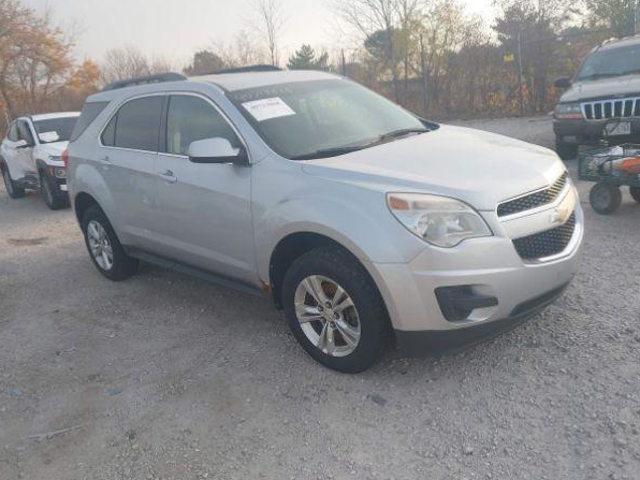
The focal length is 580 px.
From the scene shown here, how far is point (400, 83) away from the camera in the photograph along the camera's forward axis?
63.0 feet

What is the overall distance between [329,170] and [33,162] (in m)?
8.51

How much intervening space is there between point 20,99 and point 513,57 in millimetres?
24086

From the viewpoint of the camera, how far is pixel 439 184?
123 inches

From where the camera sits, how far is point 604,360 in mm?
3350

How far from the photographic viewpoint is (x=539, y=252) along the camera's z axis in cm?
321

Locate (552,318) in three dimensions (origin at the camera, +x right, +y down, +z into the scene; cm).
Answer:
(156, 53, 391)

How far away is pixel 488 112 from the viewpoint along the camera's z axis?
661 inches

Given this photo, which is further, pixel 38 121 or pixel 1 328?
pixel 38 121

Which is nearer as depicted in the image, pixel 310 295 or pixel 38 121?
pixel 310 295

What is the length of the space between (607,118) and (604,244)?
3.66 meters

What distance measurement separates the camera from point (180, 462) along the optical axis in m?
2.89

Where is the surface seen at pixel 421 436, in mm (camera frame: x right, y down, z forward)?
(509, 987, 2910)

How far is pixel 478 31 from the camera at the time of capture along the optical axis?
55.6 ft

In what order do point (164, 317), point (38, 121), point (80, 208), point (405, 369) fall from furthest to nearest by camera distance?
point (38, 121)
point (80, 208)
point (164, 317)
point (405, 369)

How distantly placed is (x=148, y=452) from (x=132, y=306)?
2261 millimetres

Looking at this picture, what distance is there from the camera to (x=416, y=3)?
1910 centimetres

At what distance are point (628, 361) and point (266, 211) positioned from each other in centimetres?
228

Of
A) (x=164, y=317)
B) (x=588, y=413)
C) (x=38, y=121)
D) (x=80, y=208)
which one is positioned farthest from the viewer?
(x=38, y=121)

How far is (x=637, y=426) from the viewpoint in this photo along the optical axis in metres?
2.77

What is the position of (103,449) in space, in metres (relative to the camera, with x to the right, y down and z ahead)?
(-1.15, 1.11, 3.06)

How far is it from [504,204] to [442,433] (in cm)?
123

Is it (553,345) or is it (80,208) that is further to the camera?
(80,208)
